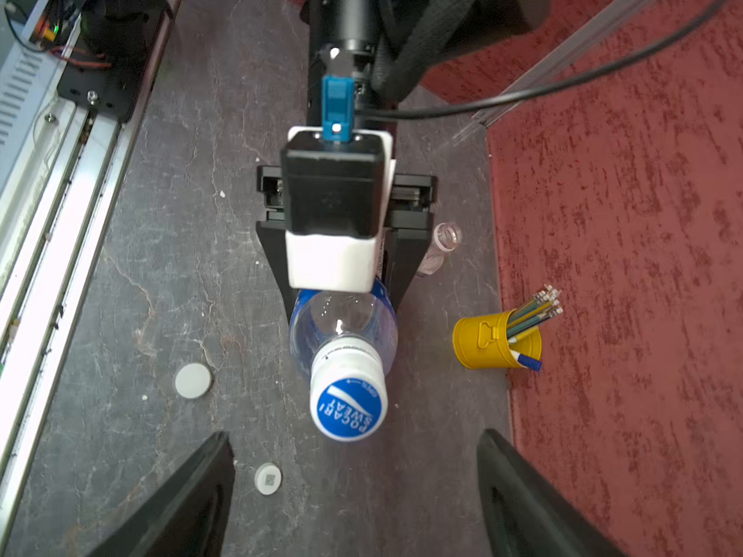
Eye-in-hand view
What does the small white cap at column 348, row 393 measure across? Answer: 28 millimetres.
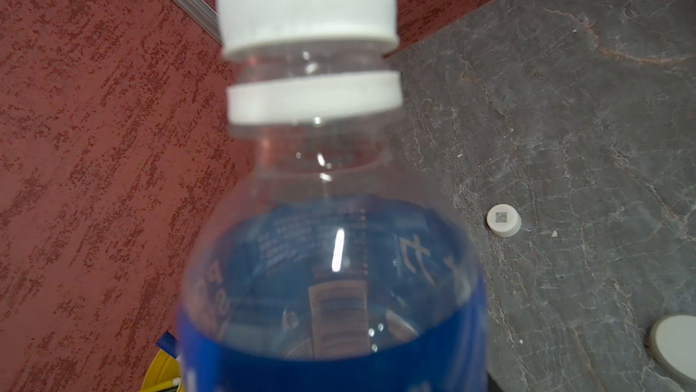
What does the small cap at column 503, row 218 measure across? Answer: 31 millimetres.
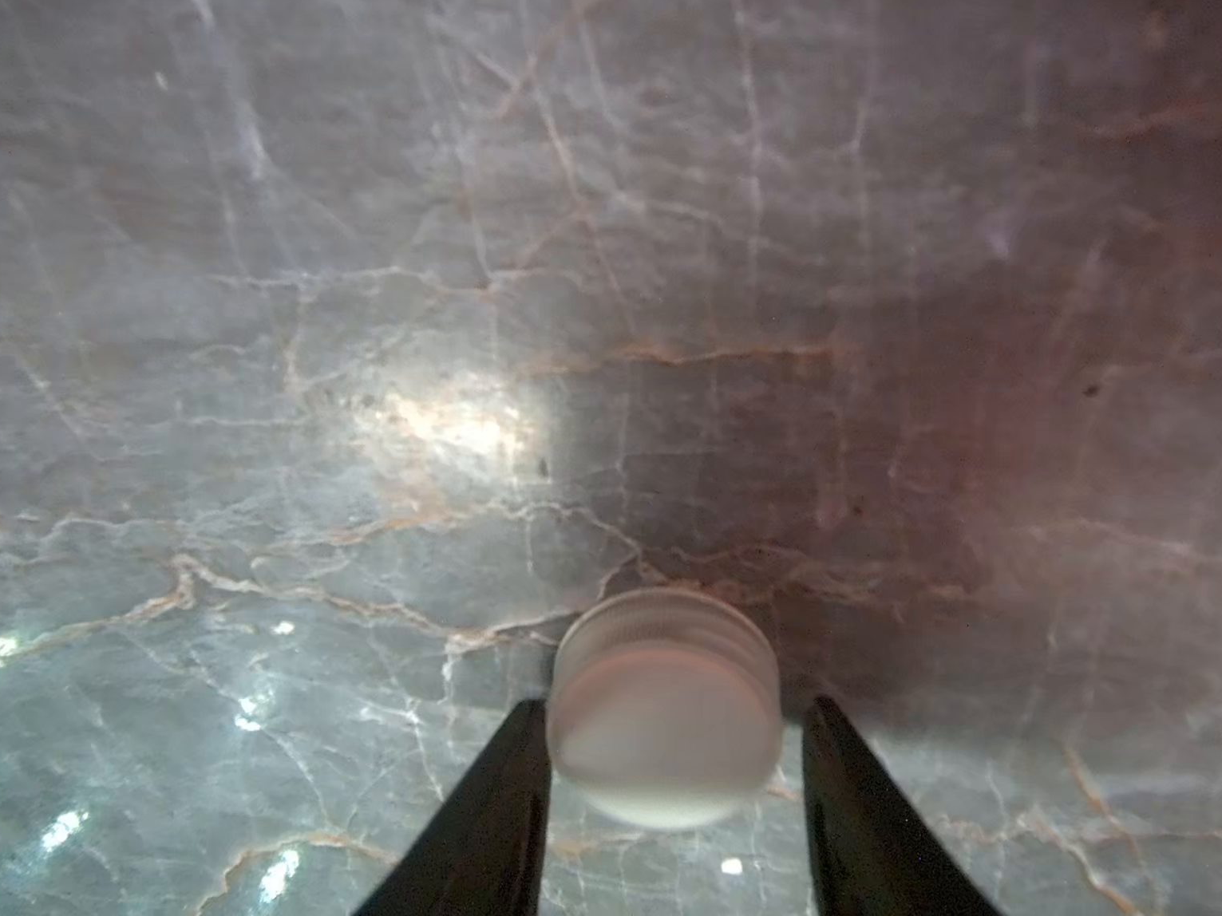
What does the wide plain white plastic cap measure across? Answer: 37 millimetres.
